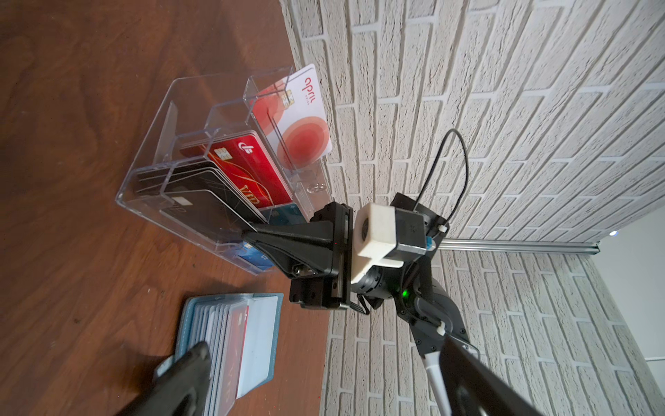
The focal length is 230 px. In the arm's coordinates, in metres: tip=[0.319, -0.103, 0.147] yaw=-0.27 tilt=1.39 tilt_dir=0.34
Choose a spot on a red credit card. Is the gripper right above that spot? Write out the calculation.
Red credit card: pixel (241, 156)
Spot straight below the gripper: (65, 330)
Offset right in the image ≈ 0.053 m
Offset up in the image ≈ 0.102 m
Image right, in the arm's axes = (cos(yaw), sin(yaw)) = (cos(-0.27), sin(-0.27)) = (0.964, -0.267)
Image up, in the arm's axes = (-sin(yaw), cos(yaw)) = (0.267, 0.964)
Move = offset right × image right + offset up × image up = 0.053 × (0.964, -0.267) + 0.102 × (0.267, 0.964) = (0.078, 0.084) m
New position = tip + move = (0.319, -0.103) + (0.078, 0.084) = (0.397, -0.019) m
Length of the move = √(0.078² + 0.084²) = 0.115 m
Lined up (within 0.02 m)? 0.115 ≥ 0.02, so no
